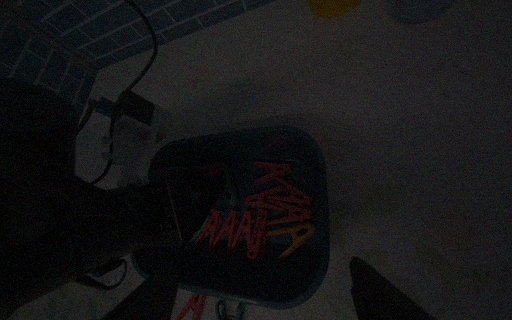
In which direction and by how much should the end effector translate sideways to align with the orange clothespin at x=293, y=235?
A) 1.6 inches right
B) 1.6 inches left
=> A)
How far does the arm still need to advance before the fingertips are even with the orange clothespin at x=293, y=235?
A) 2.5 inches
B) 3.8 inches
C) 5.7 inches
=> B)
